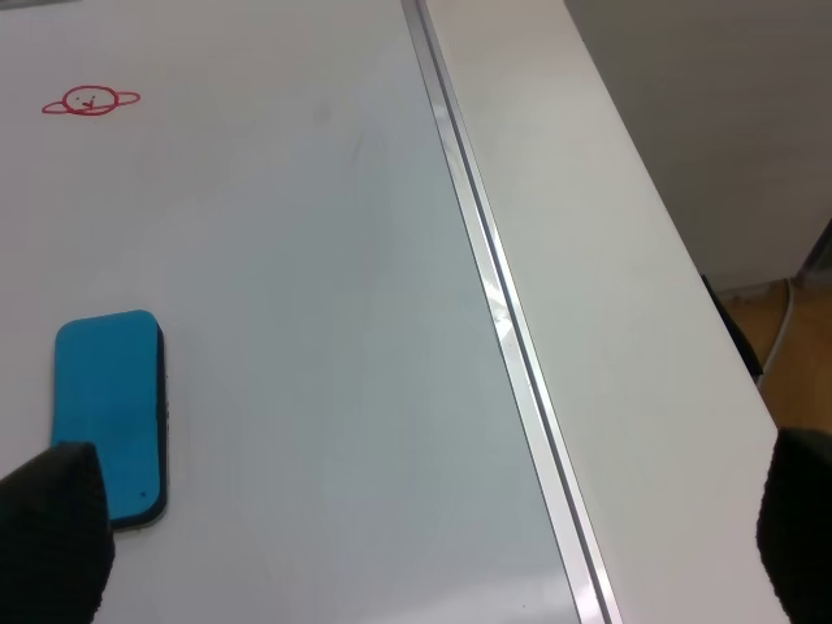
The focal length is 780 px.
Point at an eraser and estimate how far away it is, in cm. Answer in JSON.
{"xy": [112, 415], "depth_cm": 39.9}
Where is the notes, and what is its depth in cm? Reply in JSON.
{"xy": [90, 100], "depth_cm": 58.1}
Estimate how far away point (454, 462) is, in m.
0.39
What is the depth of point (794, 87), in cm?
74.3
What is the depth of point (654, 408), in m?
0.41
